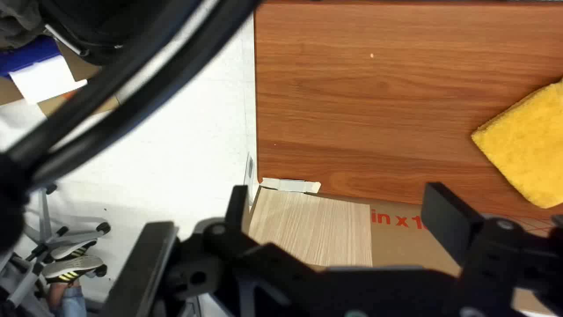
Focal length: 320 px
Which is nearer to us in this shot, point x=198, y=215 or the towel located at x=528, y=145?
The towel located at x=528, y=145, it seems.
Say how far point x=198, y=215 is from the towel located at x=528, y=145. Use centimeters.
roughly 159.0 centimeters
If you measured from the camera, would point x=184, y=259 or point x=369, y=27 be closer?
Point x=184, y=259 is nearer.
